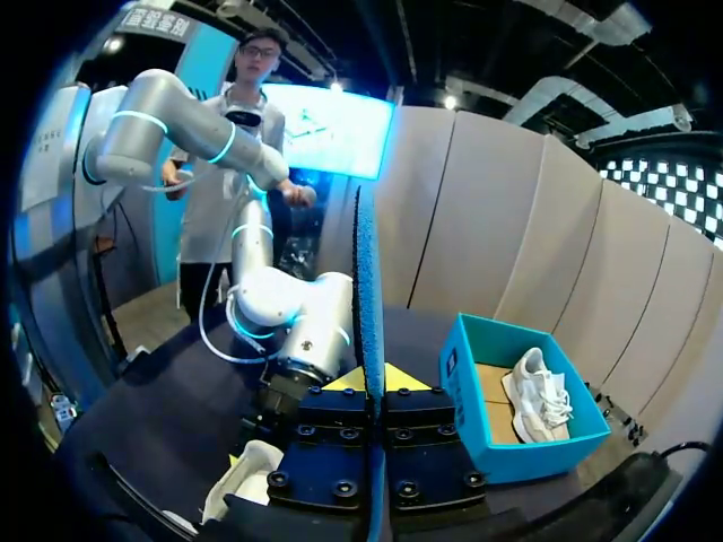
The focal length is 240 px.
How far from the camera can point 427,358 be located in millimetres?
591

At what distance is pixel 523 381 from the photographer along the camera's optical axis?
1.401ft

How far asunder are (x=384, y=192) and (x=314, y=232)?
2.553 ft

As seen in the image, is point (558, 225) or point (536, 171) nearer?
point (536, 171)

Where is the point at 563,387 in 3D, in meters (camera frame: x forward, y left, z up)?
(0.356, -0.400, -0.238)

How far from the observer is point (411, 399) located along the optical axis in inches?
3.23

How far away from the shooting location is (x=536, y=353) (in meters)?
0.464

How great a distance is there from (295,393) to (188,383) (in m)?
0.284

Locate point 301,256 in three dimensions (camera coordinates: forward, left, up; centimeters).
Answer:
(217.5, 72.8, 19.7)

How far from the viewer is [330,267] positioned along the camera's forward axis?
217.9 cm

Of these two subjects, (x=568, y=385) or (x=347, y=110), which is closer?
(x=568, y=385)

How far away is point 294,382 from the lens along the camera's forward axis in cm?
28.2

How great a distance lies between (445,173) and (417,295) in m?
0.971

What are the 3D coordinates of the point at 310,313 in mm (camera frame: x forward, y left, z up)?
(358, 105, -56)

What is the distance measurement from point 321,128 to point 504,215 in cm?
142.1

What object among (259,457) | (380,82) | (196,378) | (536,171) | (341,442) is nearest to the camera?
(341,442)

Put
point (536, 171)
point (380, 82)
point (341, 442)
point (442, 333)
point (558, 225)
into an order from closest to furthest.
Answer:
point (341, 442) → point (442, 333) → point (536, 171) → point (558, 225) → point (380, 82)

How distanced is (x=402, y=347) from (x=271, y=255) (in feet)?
1.329

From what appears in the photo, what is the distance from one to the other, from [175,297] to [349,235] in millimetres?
1801

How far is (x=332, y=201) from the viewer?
192.3cm

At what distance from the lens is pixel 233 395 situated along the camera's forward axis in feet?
1.135

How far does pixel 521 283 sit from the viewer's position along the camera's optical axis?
153.0cm

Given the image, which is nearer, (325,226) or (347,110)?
(347,110)
